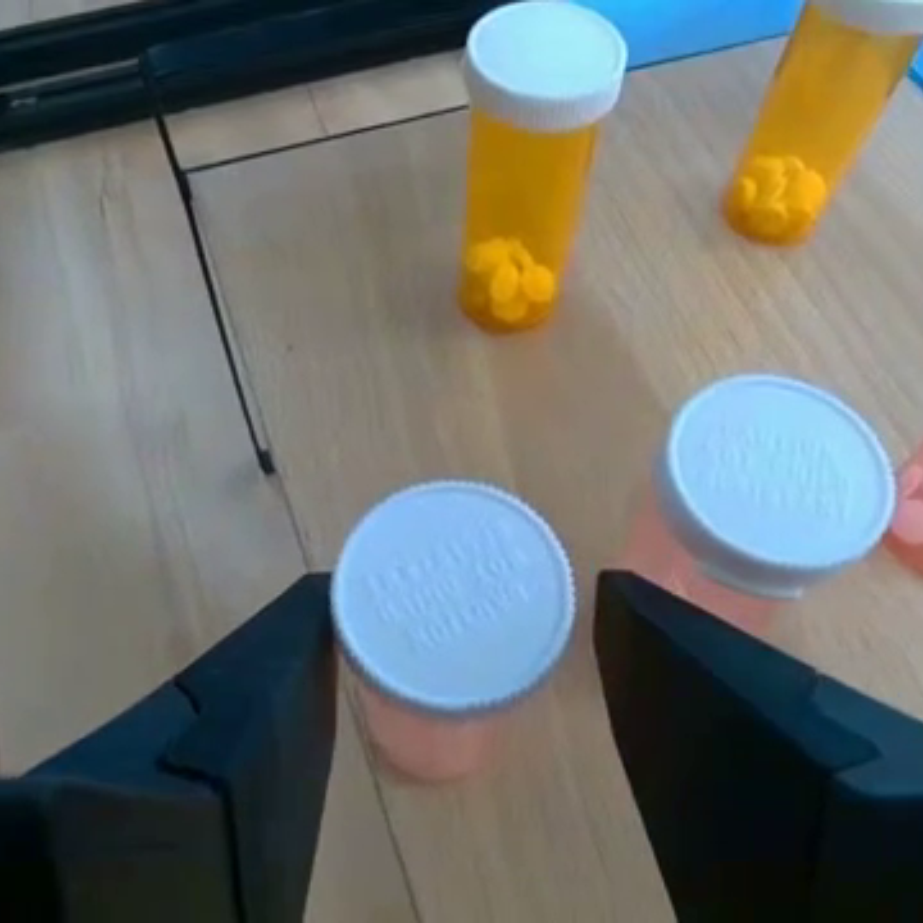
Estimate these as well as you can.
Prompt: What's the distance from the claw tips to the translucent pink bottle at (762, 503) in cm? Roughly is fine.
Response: 4 centimeters

